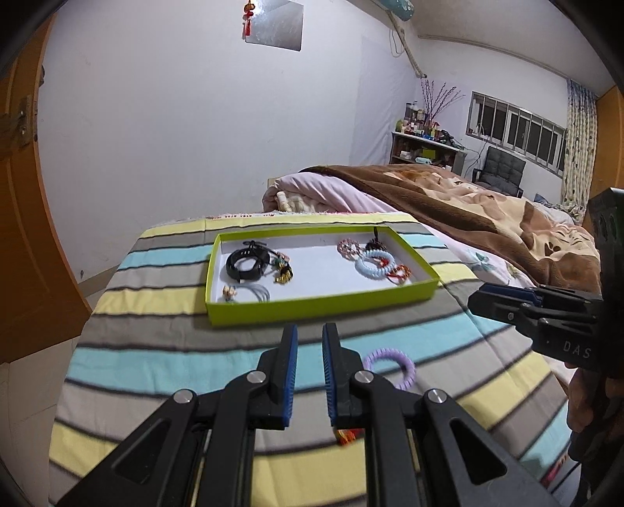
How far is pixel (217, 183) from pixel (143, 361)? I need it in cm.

120.7 cm.

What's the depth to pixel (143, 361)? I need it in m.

0.181 m.

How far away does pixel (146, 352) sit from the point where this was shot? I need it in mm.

189 mm.

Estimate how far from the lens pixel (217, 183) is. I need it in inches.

47.1 in.

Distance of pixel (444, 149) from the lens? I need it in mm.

1911 mm.

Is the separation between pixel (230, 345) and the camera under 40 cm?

Yes.

